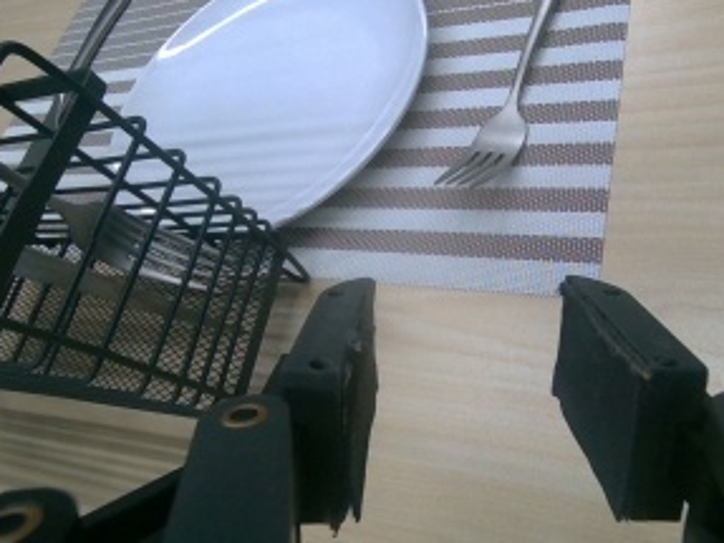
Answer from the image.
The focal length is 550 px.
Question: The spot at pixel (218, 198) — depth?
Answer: I'd estimate 19.8 centimetres.

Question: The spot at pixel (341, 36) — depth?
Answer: I'd estimate 31.8 centimetres.

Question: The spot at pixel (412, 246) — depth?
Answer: I'd estimate 24.3 centimetres.

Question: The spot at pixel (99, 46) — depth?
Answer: I'd estimate 43.0 centimetres.

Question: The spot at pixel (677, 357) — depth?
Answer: I'd estimate 6.9 centimetres.

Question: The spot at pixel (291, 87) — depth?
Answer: I'd estimate 31.8 centimetres.

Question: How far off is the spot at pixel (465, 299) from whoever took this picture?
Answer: 22.0 centimetres, roughly.

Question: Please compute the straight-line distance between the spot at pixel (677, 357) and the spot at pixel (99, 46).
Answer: approx 46.7 centimetres

